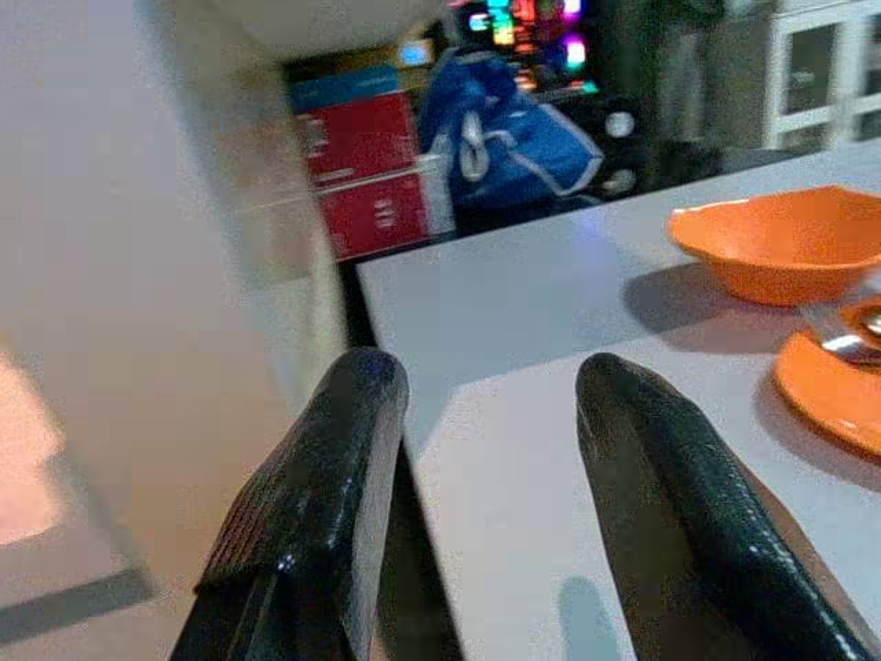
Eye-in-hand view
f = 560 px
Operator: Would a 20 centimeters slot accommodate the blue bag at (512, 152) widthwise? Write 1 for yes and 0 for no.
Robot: 0
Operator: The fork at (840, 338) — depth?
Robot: Approx. 37.5 centimeters
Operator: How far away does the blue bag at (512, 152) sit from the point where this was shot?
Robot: Approx. 87.2 centimeters
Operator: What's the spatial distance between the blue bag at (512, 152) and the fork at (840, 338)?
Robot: Approx. 59.4 centimeters
